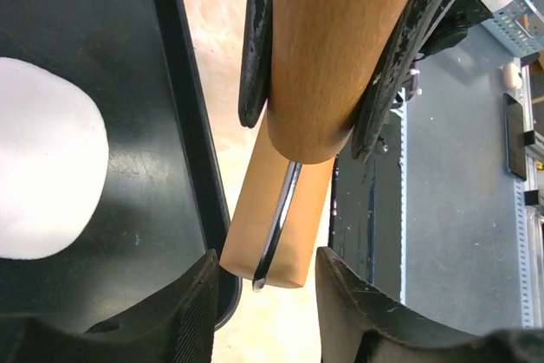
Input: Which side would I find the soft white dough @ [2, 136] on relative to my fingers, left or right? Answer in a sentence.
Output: In the photo, the soft white dough @ [2, 136] is found to the left of the gripper.
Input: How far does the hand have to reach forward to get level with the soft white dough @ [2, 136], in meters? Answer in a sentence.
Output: For the fingertips to be even with the soft white dough @ [2, 136], the arm must advance 0.098 m.
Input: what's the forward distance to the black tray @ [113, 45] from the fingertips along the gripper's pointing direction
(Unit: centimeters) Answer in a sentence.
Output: The fingertips would come level with the black tray @ [113, 45] after a forward move of 20.2 cm.
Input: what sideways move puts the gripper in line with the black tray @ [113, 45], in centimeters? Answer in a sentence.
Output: To be in line with the black tray @ [113, 45], the fingertips should slide 12.2 cm to the left.
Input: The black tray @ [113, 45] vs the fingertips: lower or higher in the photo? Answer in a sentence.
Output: The black tray @ [113, 45] is higher in the photo.
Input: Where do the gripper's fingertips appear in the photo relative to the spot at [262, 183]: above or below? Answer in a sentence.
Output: The gripper's fingertips appear below the spot at [262, 183] in the photo.
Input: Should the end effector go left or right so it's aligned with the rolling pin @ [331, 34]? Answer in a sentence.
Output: Aligning the TCP with the rolling pin @ [331, 34] requires a shift to the right.
